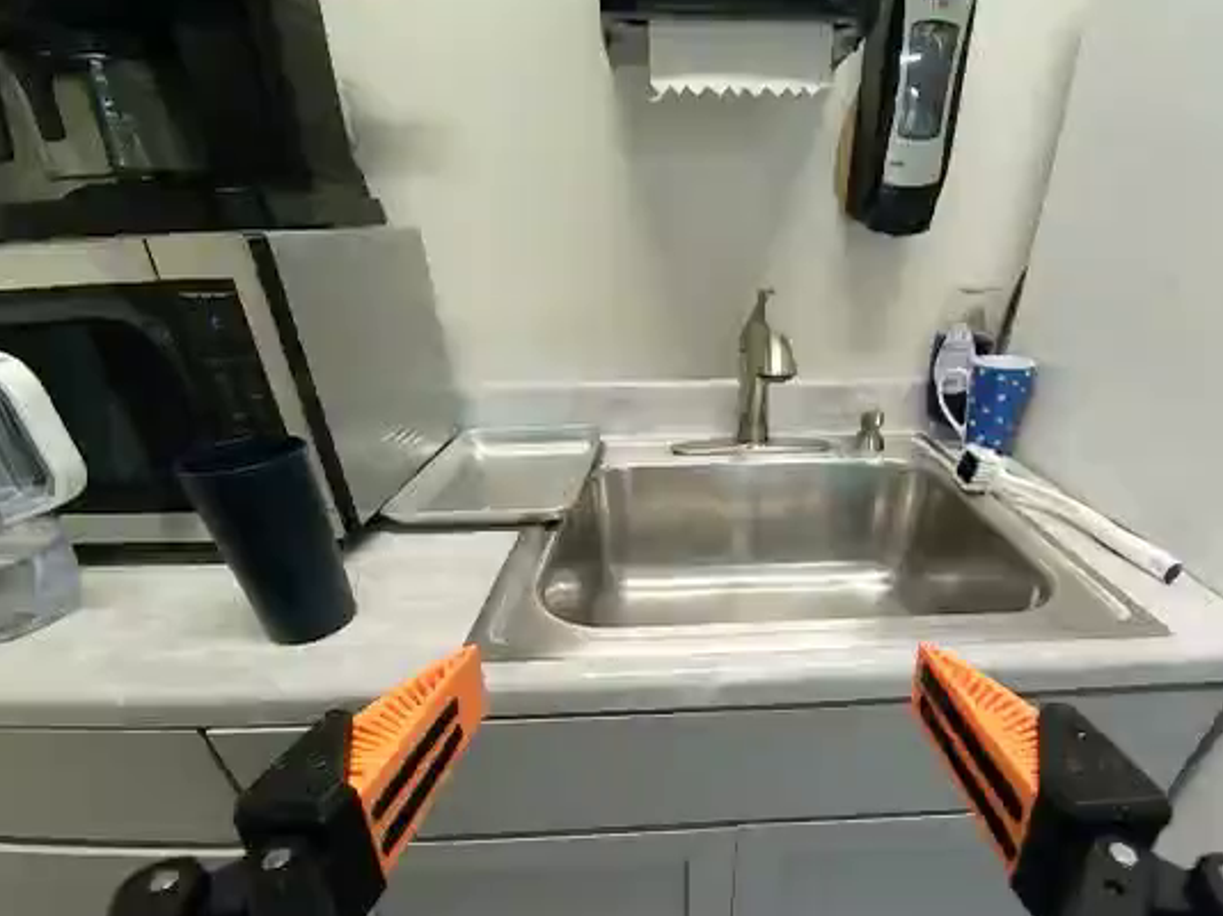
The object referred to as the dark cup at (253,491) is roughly 17.1 centimeters long.
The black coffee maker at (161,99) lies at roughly 47.0 centimeters from the camera.
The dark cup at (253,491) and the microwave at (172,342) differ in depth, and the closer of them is the dark cup.
